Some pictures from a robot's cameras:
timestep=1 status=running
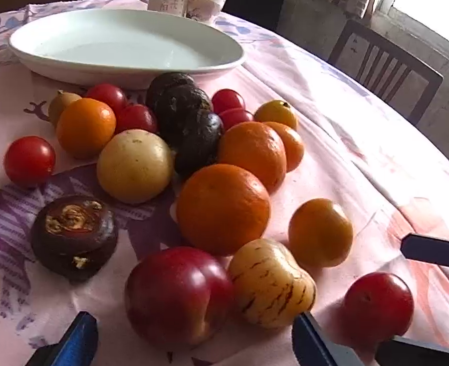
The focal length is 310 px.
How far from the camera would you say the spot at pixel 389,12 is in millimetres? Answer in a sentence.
I'd say 1273mm.
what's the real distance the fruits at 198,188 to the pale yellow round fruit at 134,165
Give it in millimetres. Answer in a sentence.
The distance is about 35mm.
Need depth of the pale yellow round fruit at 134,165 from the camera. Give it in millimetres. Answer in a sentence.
Its depth is about 150mm.
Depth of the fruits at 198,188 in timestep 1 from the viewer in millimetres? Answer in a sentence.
I'd estimate 146mm.
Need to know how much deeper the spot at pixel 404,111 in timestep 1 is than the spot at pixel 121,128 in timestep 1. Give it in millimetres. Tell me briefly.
674mm farther.
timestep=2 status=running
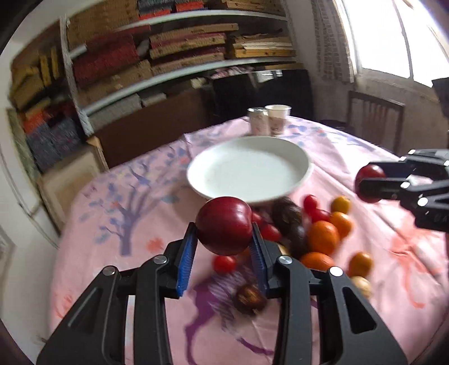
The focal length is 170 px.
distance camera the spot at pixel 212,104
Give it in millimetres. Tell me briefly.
1159mm or so.
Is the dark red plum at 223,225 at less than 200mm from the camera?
Yep
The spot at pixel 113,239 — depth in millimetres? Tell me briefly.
Around 283mm.
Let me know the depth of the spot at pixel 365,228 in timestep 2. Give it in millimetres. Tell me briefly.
Depth: 193mm.
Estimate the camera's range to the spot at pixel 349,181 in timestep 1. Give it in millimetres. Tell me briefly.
244mm or so.
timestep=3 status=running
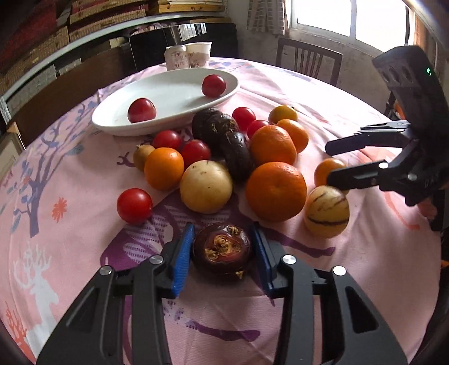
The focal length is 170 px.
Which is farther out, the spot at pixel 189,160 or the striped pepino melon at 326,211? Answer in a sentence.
The spot at pixel 189,160 is deeper.
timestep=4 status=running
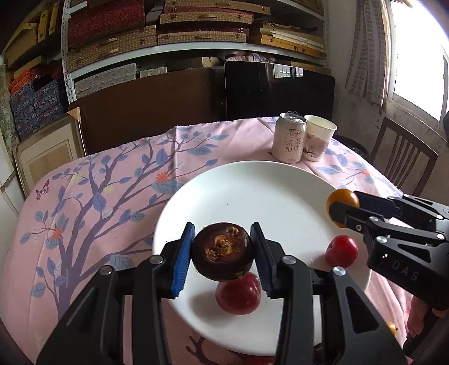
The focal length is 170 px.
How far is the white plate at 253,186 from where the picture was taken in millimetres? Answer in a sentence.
It's roughly 263mm from the lens.
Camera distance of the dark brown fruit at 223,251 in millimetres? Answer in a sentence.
The camera is 99mm from the dark brown fruit at 223,251.
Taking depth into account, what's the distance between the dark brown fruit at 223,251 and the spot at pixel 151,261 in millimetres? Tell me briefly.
About 43mm, straight-line.
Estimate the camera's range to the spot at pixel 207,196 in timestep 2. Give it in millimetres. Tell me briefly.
282mm from the camera.
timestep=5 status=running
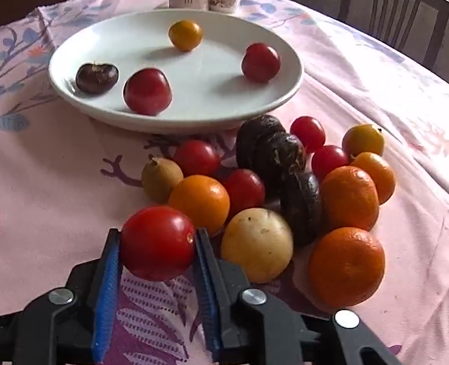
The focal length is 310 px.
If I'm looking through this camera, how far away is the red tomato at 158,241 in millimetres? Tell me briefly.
Approximately 107mm.
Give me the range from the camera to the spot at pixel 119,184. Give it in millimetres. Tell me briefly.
Close to 209mm.
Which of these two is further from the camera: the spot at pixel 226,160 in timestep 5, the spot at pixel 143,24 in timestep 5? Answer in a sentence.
I'd go with the spot at pixel 143,24 in timestep 5.
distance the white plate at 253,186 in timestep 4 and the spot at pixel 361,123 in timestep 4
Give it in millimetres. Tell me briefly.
roughly 1423mm
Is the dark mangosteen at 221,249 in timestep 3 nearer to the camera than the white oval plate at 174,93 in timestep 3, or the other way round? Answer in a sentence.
The dark mangosteen sits closer.
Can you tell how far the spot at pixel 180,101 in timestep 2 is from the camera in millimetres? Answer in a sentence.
I'd say 1070mm.
